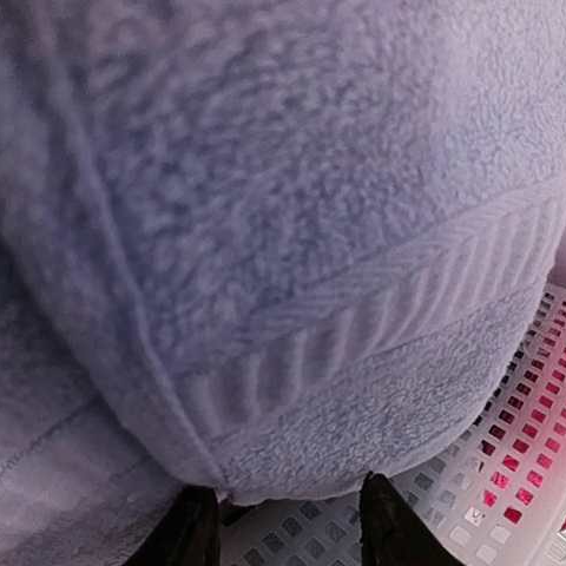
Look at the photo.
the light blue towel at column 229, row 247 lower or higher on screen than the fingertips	Higher.
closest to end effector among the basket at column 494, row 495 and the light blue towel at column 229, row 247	The light blue towel.
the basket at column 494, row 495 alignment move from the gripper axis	Right: 8.8 cm; down: 5.3 cm.
